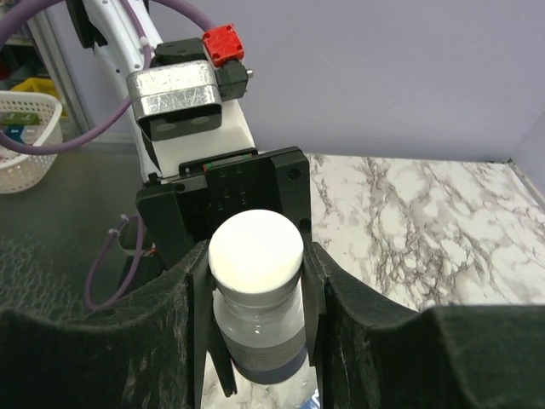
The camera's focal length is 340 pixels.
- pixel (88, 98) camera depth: 0.69 m
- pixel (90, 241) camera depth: 0.56 m
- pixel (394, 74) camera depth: 0.69 m
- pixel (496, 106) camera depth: 0.75 m
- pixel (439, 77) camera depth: 0.69 m
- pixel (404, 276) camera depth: 0.57 m
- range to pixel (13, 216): 0.58 m
